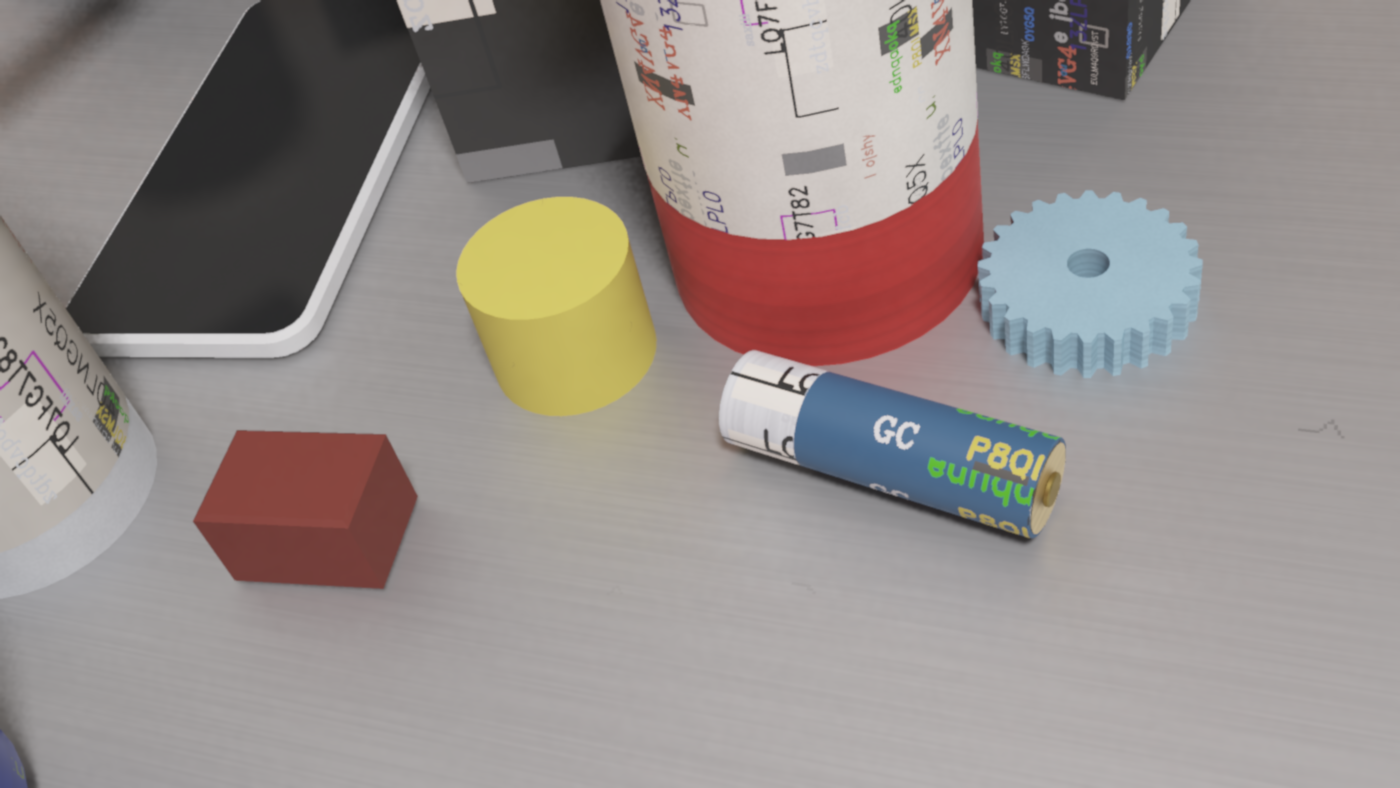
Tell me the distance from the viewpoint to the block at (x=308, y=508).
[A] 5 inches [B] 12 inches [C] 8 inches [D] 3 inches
B
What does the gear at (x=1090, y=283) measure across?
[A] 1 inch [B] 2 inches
B
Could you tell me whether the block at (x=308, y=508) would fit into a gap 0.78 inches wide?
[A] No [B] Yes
A
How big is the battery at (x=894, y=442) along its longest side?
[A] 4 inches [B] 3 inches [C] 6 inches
B
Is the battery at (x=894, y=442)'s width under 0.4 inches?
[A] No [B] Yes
A
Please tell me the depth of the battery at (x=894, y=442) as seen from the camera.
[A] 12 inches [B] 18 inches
A
